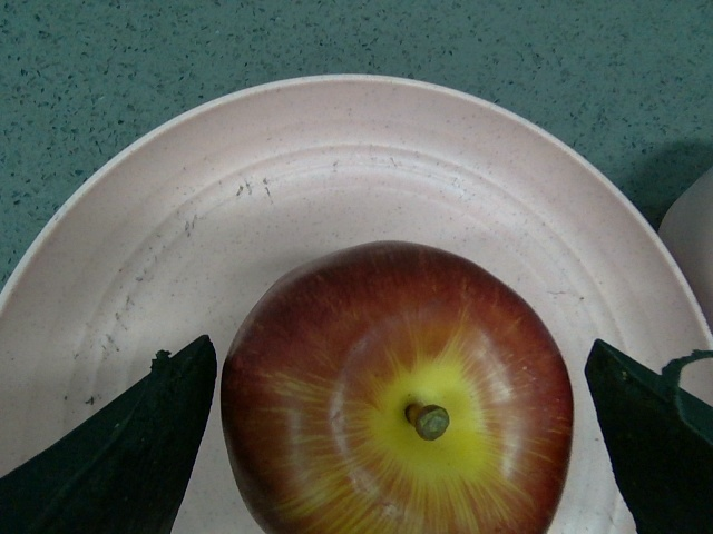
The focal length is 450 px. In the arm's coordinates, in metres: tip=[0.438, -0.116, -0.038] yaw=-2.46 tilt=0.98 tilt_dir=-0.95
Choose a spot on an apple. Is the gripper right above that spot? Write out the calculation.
Apple: at (397, 389)
Spot straight below the gripper: (400, 354)
Gap right in the image ≈ -0.004 m
Gap up in the image ≈ -0.012 m
Image right, in the arm's axes = (cos(yaw), sin(yaw)) = (cos(-2.46), sin(-2.46)) = (-0.777, -0.630)
Image up, in the arm's axes = (-sin(yaw), cos(yaw)) = (0.630, -0.777)
Move = gap right × image right + gap up × image up = -0.004 × (-0.777, -0.630) + (-0.012) × (0.630, -0.777) = (-0.004, 0.012) m
Target = tip + move = (0.438, -0.116) + (-0.004, 0.012) = (0.434, -0.104) m
Length of the move = √((-0.004)² + 0.012²) = 0.013 m
Lined up (within 0.02 m)? 0.013 < 0.02, so yes
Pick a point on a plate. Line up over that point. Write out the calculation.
Plate: at (279, 175)
Spot straight below the gripper: (400, 354)
Gap right in the image ≈ -0.036 m
Gap up in the image ≈ 0.075 m
Image right, in the arm's axes = (cos(yaw), sin(yaw)) = (cos(-2.46), sin(-2.46)) = (-0.777, -0.630)
Image up, in the arm's axes = (-sin(yaw), cos(yaw)) = (0.630, -0.777)
Move = gap right × image right + gap up × image up = -0.036 × (-0.777, -0.630) + 0.075 × (0.630, -0.777) = (0.075, -0.036) m
Target = tip + move = (0.438, -0.116) + (0.075, -0.036) = (0.513, -0.152) m
Length of the move = √(0.075² + (-0.036)²) = 0.083 m
Lined up already (within 0.02 m)? 0.083 ≥ 0.02, so no
